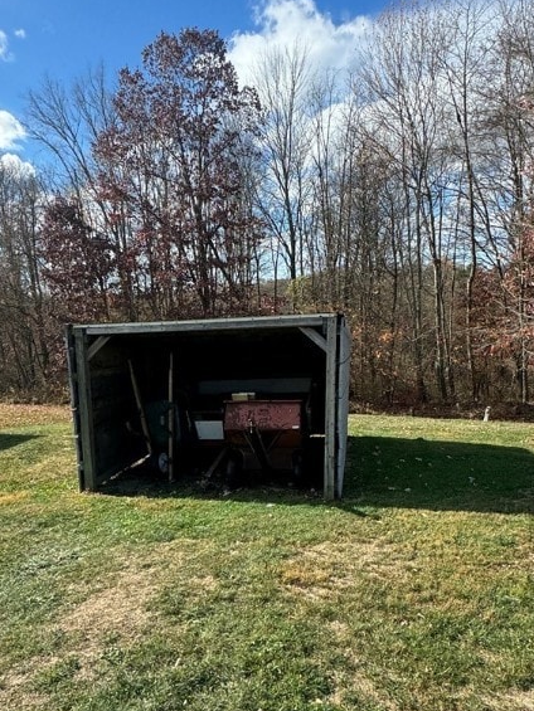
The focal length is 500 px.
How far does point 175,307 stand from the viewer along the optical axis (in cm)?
1747

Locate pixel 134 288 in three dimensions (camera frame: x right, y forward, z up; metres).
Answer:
(-4.59, 17.63, 2.28)

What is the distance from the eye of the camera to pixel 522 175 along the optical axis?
15877 millimetres

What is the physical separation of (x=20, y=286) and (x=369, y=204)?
48.1ft

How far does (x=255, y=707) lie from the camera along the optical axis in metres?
2.39

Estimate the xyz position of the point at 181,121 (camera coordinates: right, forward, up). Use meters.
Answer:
(-2.65, 16.27, 7.30)

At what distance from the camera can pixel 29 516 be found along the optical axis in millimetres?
5443

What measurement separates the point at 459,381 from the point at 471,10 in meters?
12.4

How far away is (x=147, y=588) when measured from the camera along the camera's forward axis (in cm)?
370

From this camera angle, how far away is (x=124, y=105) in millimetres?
16797

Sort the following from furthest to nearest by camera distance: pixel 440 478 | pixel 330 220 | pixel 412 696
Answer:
pixel 330 220 → pixel 440 478 → pixel 412 696

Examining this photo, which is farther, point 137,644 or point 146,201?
point 146,201

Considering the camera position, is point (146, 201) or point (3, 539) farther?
point (146, 201)

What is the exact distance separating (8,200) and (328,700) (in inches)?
1062

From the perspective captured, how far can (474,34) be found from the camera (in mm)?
17331

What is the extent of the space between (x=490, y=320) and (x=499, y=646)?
15.9m

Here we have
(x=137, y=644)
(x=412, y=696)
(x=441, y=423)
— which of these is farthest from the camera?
(x=441, y=423)

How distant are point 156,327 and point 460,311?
15.5 m

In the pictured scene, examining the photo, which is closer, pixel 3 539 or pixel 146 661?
pixel 146 661

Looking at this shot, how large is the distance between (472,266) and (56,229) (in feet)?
47.0

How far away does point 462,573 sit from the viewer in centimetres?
379

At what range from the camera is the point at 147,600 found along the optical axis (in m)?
3.51

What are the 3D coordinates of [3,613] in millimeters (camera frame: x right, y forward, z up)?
(-1823, 3382, -1787)
